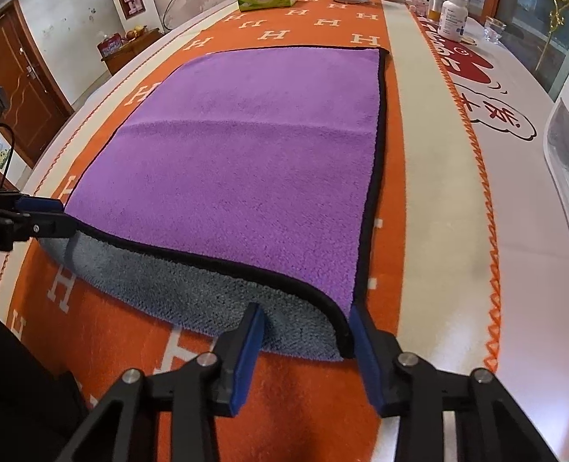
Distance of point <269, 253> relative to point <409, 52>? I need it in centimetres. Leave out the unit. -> 35.1
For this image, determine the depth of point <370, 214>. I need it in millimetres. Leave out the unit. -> 155
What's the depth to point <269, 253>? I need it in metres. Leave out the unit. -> 0.151
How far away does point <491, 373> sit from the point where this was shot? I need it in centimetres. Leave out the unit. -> 5.5
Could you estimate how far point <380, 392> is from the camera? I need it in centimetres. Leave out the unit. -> 6.4
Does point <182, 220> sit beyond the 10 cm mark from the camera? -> yes
